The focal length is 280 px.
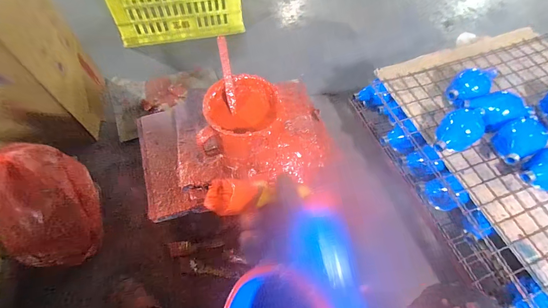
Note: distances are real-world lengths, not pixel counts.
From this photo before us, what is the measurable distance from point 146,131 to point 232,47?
0.708 metres

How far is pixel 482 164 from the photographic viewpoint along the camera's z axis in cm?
64.4

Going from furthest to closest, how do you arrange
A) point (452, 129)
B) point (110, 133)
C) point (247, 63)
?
point (247, 63), point (110, 133), point (452, 129)

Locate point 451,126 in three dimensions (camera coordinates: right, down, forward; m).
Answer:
(0.395, -0.062, 0.617)

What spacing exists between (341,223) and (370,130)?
0.376 m

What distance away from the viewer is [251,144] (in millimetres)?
465

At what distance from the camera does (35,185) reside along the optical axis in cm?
53.2

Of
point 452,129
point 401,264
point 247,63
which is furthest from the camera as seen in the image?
point 247,63

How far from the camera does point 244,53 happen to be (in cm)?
118.1

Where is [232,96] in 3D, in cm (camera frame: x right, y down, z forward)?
(-7.4, -10.4, 49.9)

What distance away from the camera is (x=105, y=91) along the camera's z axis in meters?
0.936

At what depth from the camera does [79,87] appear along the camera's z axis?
2.676 feet

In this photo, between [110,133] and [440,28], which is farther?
[440,28]

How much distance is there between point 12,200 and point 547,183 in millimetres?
1084

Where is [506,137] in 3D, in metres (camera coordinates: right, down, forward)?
(0.530, -0.038, 0.632)

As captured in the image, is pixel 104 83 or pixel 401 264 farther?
pixel 104 83

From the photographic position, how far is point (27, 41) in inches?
24.40

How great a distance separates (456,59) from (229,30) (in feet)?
2.695

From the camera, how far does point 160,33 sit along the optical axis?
42.53 inches

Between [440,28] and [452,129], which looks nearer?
[452,129]

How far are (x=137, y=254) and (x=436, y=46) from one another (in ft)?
4.399

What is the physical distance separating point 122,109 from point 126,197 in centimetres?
29.0

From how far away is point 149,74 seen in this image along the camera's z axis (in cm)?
101.7
